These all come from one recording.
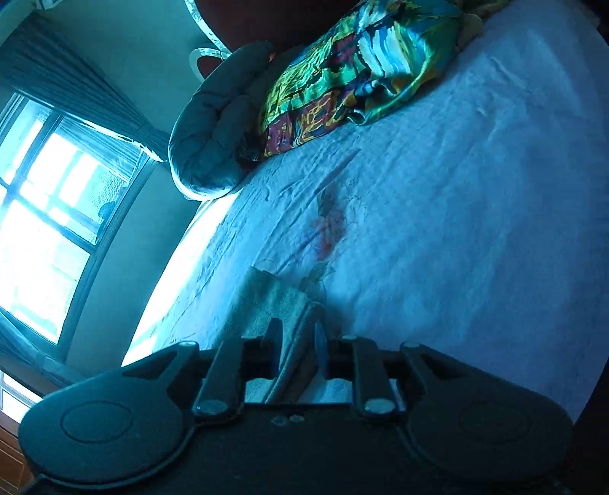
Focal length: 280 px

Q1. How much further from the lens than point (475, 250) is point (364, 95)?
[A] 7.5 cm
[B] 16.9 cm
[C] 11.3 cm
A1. B

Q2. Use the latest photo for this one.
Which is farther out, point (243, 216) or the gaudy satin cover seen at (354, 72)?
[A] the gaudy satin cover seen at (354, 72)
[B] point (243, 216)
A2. B

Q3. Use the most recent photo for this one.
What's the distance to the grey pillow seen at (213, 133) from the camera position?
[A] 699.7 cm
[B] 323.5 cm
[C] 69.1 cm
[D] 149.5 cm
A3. C

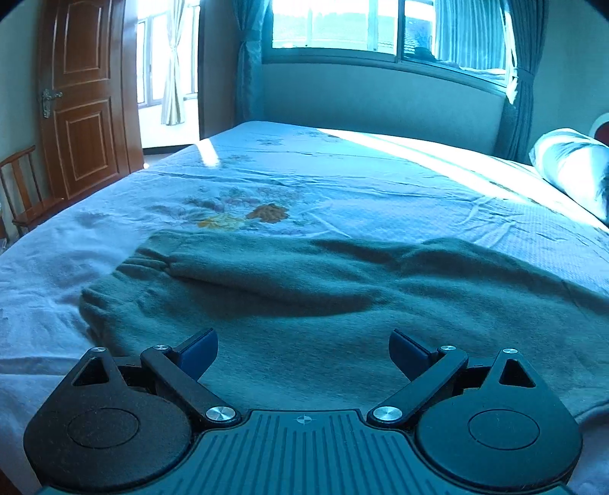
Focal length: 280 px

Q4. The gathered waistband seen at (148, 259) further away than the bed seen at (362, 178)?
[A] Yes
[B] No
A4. B

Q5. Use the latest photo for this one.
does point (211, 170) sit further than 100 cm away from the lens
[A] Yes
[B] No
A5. B

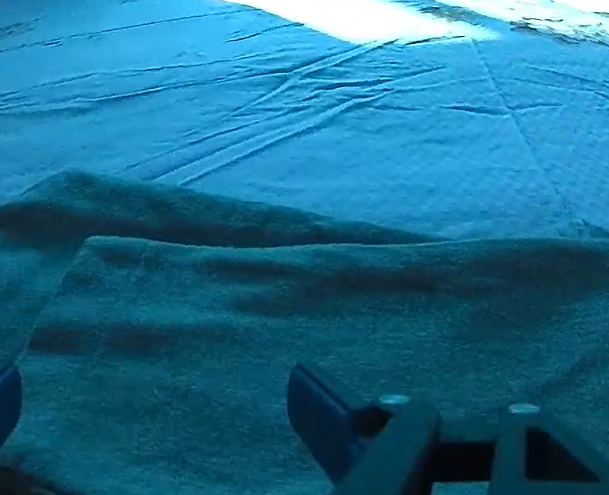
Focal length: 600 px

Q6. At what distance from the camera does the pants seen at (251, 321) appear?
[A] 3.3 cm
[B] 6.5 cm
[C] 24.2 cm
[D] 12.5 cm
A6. C

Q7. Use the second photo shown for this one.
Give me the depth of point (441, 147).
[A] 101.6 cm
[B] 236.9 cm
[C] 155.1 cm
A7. A

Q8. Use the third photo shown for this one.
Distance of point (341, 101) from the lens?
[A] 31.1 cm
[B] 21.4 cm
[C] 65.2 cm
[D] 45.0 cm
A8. D

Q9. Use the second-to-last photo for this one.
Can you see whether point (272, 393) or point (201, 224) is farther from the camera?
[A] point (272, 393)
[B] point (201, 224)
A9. B

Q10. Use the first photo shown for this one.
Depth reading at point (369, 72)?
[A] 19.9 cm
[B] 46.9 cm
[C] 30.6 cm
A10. C

